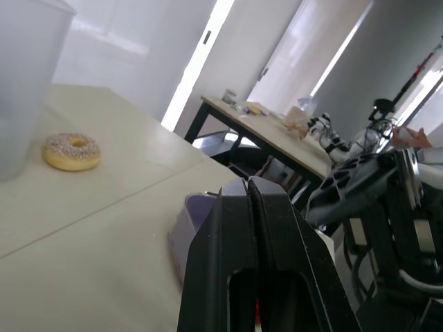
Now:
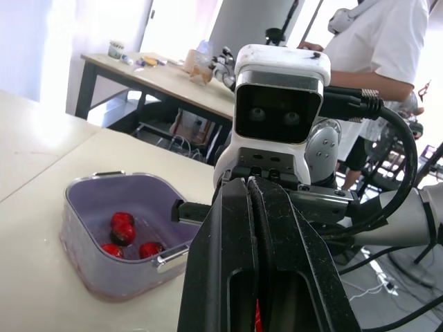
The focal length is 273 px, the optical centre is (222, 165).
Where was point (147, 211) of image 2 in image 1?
hidden
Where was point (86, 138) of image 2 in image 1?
[195, 163]
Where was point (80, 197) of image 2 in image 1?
[194, 208]
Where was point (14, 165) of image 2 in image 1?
[144, 170]
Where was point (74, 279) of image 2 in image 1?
[172, 274]
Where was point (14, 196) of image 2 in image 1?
[141, 193]
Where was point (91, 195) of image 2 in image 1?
[199, 209]
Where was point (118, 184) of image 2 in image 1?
hidden
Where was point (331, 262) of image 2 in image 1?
on the gripper
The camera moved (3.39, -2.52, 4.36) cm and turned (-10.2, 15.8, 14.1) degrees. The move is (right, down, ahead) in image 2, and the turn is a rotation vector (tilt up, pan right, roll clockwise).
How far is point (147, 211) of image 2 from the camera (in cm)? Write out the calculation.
Same point in image 1: hidden, so can't triangulate
Estimated depth: about 41.9 cm
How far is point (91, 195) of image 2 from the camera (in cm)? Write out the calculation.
Same point in image 1: (199, 209)
Lens distortion: small
With the camera's turn undone = (199, 209) rotated by (10.2, -15.8, -14.1) degrees = (127, 175)
Disparity in x = 127 - 91 = 36 px
Pixels from centre = 127 - 222 = -95 px
Depth = (focal length * move right - pixels from centre * move ahead) / disparity = (273 * 3.39 - (-95) * 4.36) / 36 = (925.47 - (-414.2)) / 36 = 1339.67 / 36 = 37.2 cm
